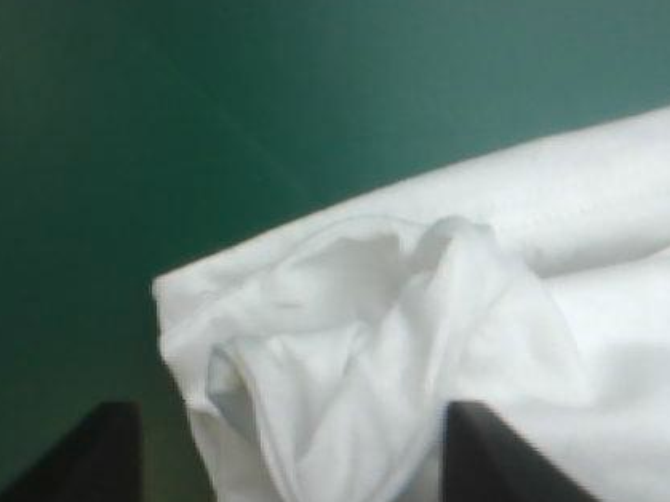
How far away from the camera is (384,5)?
0.614 ft

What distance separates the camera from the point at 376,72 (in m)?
0.187

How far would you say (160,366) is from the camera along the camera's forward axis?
0.630ft

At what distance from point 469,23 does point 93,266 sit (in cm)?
10.8

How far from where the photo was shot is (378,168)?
18.7 cm

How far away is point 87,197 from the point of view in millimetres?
196

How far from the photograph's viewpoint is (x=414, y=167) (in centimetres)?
18.6

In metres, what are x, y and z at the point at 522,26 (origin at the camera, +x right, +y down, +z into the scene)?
(0.042, -0.051, 0.183)

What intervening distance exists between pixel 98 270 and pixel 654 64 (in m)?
0.138

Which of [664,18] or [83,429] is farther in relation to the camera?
[664,18]

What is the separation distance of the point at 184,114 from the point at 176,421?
0.076m

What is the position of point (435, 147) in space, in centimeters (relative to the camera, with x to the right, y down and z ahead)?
(2.3, -2.4, 18.5)

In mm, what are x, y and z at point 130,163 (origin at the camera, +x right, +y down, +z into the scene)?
(-51, -22, 195)

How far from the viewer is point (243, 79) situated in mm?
191

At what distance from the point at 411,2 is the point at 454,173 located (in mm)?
44

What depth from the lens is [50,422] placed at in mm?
196

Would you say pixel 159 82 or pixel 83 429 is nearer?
pixel 83 429

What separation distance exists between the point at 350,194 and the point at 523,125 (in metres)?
0.042

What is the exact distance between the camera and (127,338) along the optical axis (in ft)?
0.636

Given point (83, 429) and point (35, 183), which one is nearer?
point (83, 429)

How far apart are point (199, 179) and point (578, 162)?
87 mm
